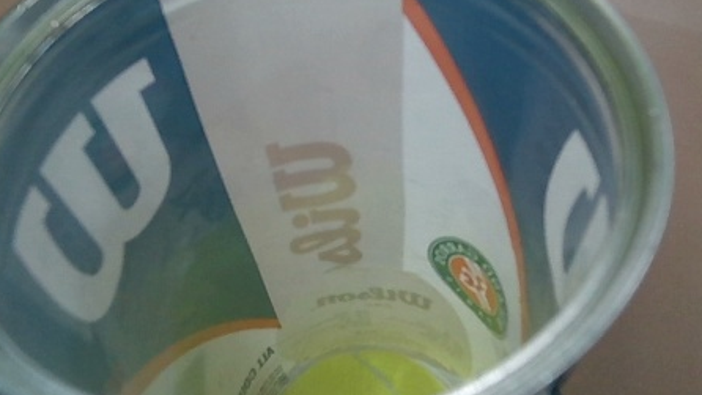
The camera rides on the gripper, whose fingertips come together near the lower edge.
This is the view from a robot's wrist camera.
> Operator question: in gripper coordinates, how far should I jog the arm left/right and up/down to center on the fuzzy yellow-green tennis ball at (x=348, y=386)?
Left 0.005 m and down 0.025 m
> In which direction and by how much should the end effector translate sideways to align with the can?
Left 0.024 m
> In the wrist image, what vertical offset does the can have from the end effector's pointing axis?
Up 0.046 m
